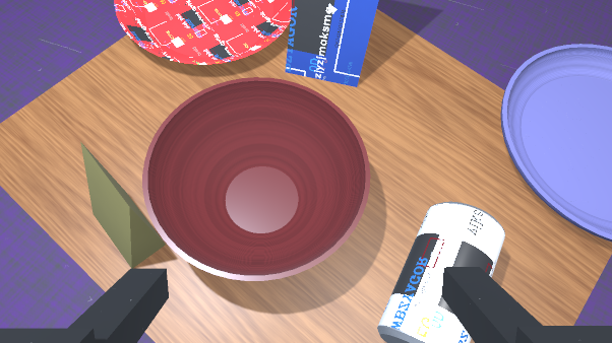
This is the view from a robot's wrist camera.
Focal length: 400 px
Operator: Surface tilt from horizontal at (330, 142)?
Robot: ~54°.
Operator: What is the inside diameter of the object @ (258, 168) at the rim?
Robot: ~17.2 centimetres.
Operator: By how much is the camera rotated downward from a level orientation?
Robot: ~64°.
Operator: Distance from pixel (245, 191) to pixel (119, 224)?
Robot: ~11.4 centimetres.
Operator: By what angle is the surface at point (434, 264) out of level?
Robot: ~32°.
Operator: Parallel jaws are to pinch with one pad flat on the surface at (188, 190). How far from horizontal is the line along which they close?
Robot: ~43°.
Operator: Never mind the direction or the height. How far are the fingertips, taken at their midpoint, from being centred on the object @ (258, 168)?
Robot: ~12.0 centimetres.
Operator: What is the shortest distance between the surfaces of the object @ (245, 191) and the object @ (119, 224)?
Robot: ~0.6 centimetres.
